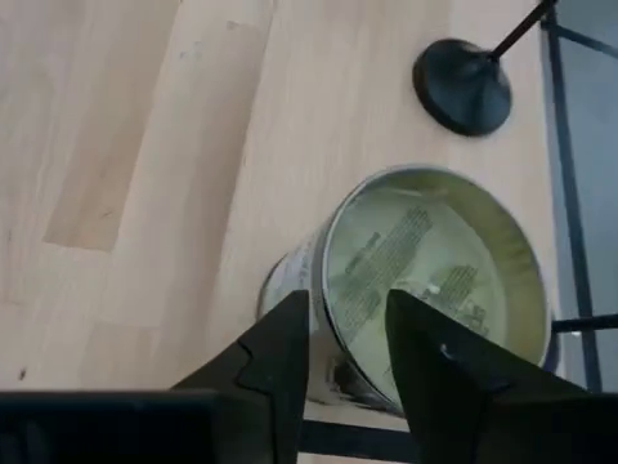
[request] At what distance from the camera does pixel [179, 141] appear? Measure in cm. A rough figure will do.
[reply] 38 cm.
[request] Estimate the camera's range to pixel [442, 23]. Measure in cm. A rough figure will do.
[reply] Depth: 31 cm.
[request] Could you estimate how far pixel [45, 195] is from the camera? Measure in cm. A rough figure will do.
[reply] The camera is 33 cm from pixel [45, 195].
[request] depth of pixel [585, 231]
Measure in cm. A rough figure will do.
[reply] 157 cm from the camera.
[request] Measured from the camera, is pixel [197, 23] farther than pixel [149, 367]? Answer yes or no.
[reply] yes
[request] From the camera, how far is pixel [438, 18]? Measure in cm. A rough figure will do.
[reply] 31 cm from the camera.
[request] Measure how far pixel [179, 141] and pixel [149, 367] are from each other. Measure in cm. A rough figure will do.
[reply] I'd say 20 cm.
[request] How much is the distance from pixel [585, 231] to pixel [45, 195]? Measure in cm. A rough figure will do.
[reply] I'd say 177 cm.
